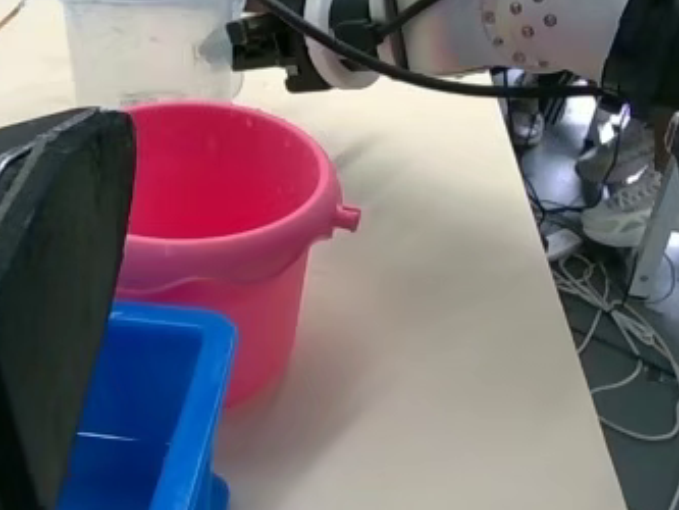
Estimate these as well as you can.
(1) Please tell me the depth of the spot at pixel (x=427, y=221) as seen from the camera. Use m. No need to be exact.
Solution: Around 0.41m
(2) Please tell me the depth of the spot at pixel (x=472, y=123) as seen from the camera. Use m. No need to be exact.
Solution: Around 0.51m
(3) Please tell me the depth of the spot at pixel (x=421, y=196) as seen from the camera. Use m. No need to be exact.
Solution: Around 0.43m
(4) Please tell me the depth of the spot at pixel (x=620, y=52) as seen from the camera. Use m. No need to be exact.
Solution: Around 0.32m
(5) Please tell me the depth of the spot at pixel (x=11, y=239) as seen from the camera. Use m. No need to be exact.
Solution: Around 0.06m
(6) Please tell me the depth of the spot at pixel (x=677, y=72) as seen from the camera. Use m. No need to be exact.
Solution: Around 0.32m
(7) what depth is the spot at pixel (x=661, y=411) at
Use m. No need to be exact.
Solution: Around 1.28m
